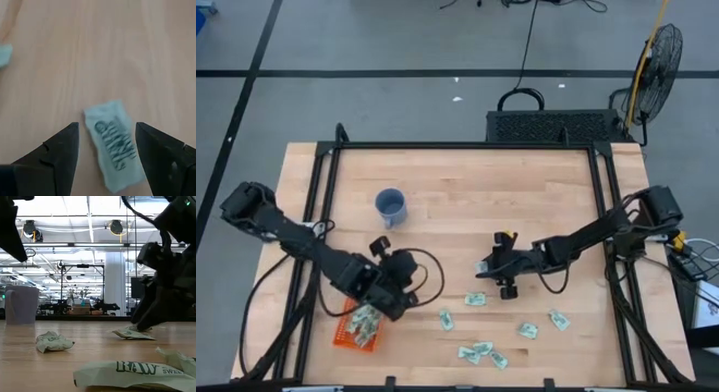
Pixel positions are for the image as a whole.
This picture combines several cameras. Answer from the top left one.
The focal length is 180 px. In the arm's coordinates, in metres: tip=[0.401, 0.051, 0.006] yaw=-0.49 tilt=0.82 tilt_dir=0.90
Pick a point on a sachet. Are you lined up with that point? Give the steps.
Sachet: pixel (114, 143)
Spot straight below the gripper: (102, 133)
Gap right in the picture ≈ 0.008 m
Gap up in the picture ≈ -0.007 m
Picture right, in the arm's axes = (cos(yaw), sin(yaw)) = (cos(-0.49), sin(-0.49)) = (0.882, -0.471)
Picture up, in the arm's axes = (-sin(yaw), cos(yaw)) = (0.471, 0.882)
Move = gap right × picture right + gap up × picture up = 0.008 × (0.882, -0.471) + (-0.007) × (0.471, 0.882) = (0.004, -0.010) m
Goal = tip + move = (0.401, 0.051) + (0.004, -0.010) = (0.405, 0.041) m
Distance to move = √(0.004² + (-0.010)²) = 0.011 m
Lined up (within 0.02 m)? 0.011 < 0.02, so yes
